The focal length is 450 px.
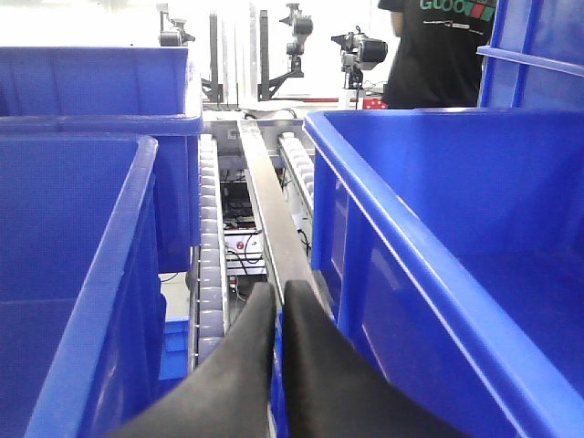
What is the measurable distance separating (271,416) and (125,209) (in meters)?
0.17

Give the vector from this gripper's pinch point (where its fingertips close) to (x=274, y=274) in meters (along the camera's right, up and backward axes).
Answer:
(-0.007, -0.048, -0.347)

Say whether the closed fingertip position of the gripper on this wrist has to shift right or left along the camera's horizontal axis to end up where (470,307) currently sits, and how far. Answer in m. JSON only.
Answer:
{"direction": "right", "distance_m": 0.071}

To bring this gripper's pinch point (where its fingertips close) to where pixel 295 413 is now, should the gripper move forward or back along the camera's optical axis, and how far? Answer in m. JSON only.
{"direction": "back", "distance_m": 0.030}

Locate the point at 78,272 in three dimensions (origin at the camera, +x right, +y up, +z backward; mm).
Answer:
(-183, -66, -411)

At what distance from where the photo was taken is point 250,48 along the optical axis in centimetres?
201.2

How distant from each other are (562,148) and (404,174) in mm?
179

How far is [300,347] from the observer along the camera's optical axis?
0.09m

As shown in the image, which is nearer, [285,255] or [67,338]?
[67,338]

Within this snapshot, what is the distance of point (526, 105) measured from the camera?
81.6cm

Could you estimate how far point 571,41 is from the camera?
0.70 meters

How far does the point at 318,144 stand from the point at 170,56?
1.653 ft

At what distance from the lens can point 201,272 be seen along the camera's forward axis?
502mm

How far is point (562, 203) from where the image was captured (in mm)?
512

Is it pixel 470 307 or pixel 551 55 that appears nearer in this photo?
pixel 470 307

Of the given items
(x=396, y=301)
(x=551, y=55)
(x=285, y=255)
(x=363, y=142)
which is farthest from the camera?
(x=551, y=55)

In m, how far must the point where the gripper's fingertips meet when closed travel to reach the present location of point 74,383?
0.07

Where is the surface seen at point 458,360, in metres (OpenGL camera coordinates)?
(0.081, -0.073, -0.205)

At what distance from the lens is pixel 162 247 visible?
463 millimetres

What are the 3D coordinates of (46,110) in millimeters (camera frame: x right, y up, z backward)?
(-397, 151, -771)

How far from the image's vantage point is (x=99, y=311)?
0.18 m

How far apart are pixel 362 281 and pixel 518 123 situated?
0.26m

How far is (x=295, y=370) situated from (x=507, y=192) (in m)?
0.47

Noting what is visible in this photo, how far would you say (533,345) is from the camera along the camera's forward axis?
0.15 m

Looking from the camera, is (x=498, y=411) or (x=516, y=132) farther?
(x=516, y=132)

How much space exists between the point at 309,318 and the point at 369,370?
20mm

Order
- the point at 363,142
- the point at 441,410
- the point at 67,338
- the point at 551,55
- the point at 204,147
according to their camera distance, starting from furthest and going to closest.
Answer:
1. the point at 204,147
2. the point at 551,55
3. the point at 363,142
4. the point at 441,410
5. the point at 67,338
